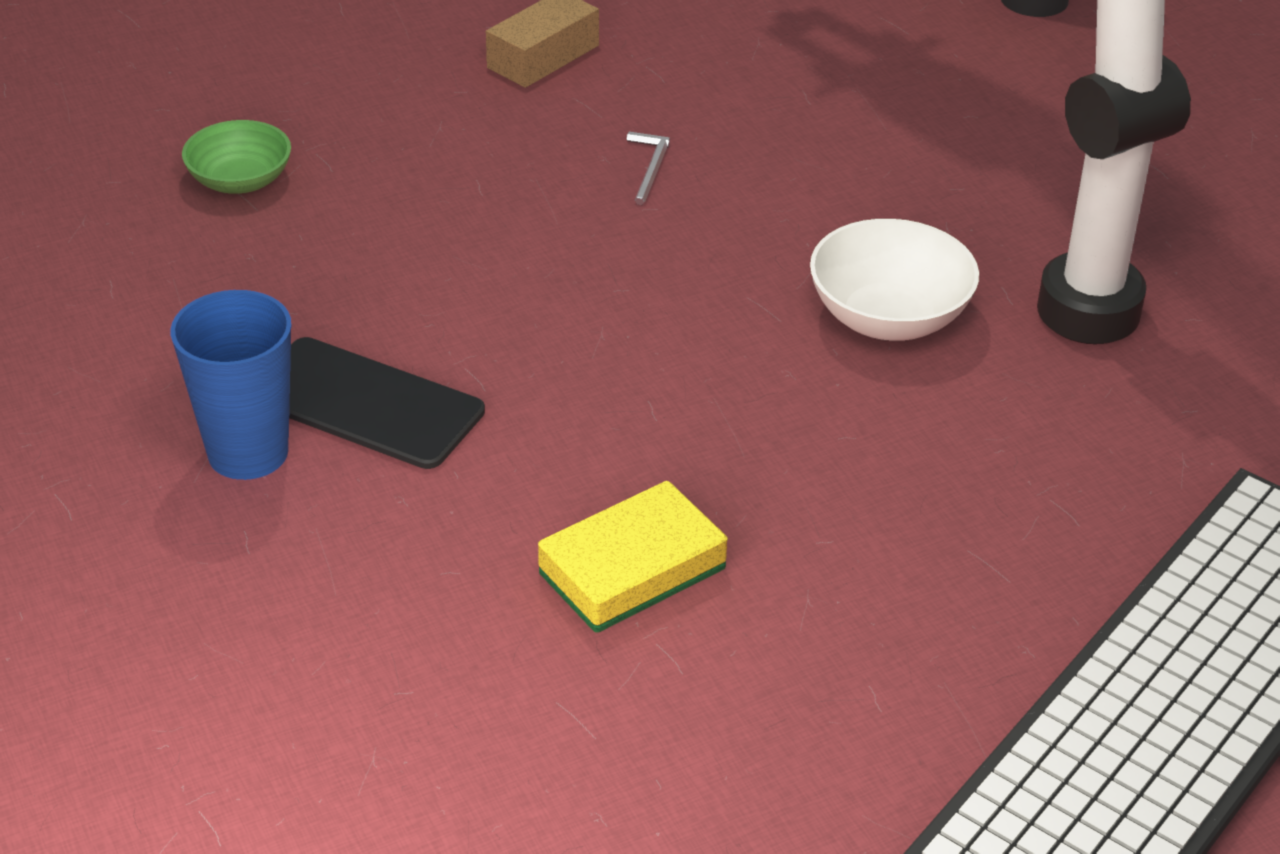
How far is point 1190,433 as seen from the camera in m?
1.529

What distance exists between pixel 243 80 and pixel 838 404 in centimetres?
61.4

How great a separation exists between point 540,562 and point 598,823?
201 mm

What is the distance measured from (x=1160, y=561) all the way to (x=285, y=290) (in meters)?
0.655

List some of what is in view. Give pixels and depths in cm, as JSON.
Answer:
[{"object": "cup", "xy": [242, 389], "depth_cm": 141.8}, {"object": "box", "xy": [542, 39], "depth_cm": 182.7}]

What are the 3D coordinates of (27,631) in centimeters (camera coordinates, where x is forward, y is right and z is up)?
(137.5, -37.8, -12.6)

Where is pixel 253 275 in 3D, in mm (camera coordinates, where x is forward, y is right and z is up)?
(1645, -285, 112)

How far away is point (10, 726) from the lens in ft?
4.322

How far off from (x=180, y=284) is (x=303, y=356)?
136mm

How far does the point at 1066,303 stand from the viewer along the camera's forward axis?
1.583 m

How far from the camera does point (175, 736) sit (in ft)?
4.309

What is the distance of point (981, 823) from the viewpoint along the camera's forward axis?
4.113 feet

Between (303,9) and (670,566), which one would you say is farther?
(303,9)

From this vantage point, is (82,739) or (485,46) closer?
(82,739)

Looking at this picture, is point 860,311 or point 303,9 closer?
point 860,311

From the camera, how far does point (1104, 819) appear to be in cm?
125.6

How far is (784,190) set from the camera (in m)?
1.736

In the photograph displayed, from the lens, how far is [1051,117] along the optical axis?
1.819 meters
